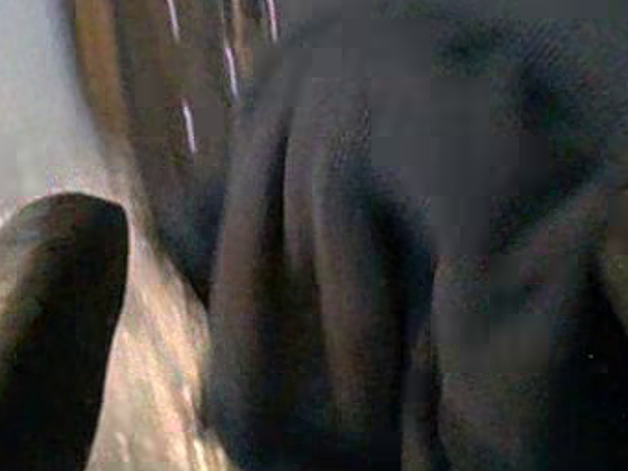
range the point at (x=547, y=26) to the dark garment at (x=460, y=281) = 4 centimetres.
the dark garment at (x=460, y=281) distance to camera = 10 centimetres.
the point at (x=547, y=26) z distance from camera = 10 centimetres.
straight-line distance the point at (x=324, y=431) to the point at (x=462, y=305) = 4 centimetres.
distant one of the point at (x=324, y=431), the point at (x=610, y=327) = The point at (x=324, y=431).
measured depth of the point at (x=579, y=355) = 9 centimetres.
